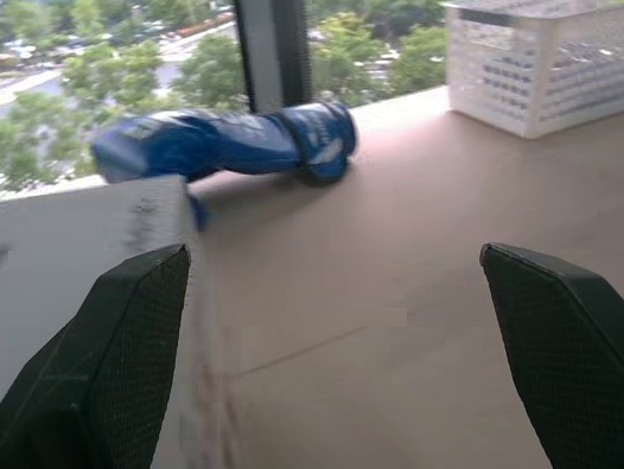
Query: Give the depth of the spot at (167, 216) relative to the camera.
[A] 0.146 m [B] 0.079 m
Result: A
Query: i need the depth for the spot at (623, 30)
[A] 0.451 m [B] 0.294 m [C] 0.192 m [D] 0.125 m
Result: A
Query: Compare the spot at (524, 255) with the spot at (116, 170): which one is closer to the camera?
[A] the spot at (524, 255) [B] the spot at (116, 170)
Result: A
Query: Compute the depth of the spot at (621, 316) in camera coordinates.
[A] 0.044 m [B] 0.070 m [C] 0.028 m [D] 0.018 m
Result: B
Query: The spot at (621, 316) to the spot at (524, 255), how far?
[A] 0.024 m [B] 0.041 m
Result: A
